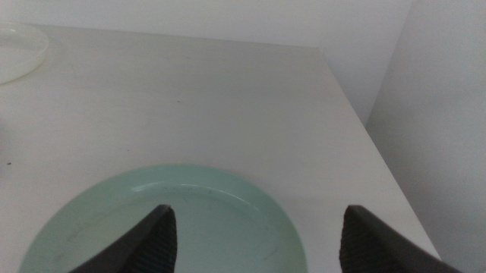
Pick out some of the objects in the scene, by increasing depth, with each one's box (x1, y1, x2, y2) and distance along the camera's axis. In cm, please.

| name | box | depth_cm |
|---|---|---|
| light green plate | [20, 165, 307, 273] | 27.3 |
| clear plastic lid | [0, 22, 49, 84] | 49.7 |

